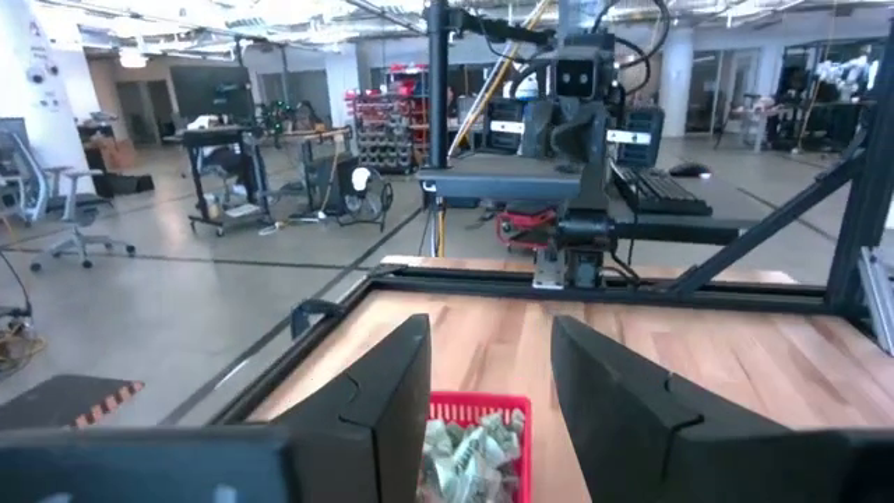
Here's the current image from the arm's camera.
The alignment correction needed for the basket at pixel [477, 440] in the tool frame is 1 centimeter to the right and 21 centimeters down.
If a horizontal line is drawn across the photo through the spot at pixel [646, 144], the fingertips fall below it.
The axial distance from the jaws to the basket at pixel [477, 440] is 19 centimeters.
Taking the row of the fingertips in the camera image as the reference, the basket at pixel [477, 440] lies below it.
